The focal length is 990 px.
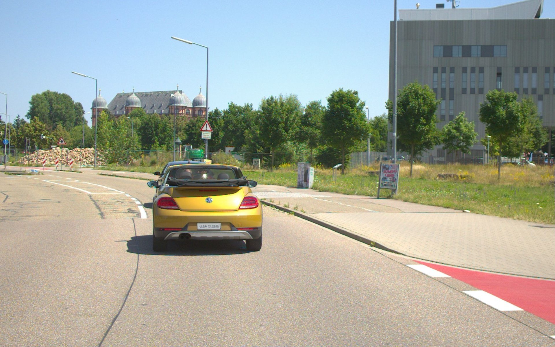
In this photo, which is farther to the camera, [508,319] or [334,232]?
[334,232]

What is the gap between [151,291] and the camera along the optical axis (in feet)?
38.0

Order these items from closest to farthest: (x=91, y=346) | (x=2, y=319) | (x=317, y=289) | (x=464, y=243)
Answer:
(x=91, y=346)
(x=2, y=319)
(x=317, y=289)
(x=464, y=243)

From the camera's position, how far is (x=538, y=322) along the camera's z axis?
376 inches

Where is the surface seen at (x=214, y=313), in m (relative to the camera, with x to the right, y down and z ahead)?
(-0.62, 1.45, 10.04)

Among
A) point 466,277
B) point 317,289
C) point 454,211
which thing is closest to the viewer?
point 317,289

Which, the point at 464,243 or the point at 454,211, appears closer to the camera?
the point at 464,243

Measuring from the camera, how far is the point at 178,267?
1419cm

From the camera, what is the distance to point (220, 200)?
15.3 meters

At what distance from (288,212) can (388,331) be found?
18.5 metres

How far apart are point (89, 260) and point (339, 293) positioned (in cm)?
492

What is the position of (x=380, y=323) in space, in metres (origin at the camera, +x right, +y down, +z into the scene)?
(1.00, 1.45, 9.46)

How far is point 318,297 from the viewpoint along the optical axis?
36.8 ft

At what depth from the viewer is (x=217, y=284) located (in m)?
12.1

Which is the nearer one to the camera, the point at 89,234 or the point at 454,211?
the point at 89,234

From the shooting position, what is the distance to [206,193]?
15.4 m

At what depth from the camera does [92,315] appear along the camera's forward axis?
32.2ft

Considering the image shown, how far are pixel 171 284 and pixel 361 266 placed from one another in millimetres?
3310

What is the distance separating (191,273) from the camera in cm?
1493

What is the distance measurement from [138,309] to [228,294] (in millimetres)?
1380

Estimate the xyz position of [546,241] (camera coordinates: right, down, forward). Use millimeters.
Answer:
(4741, 1238, 17322)

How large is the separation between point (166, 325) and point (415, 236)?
32.0ft

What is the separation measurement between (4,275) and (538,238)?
31.7 ft
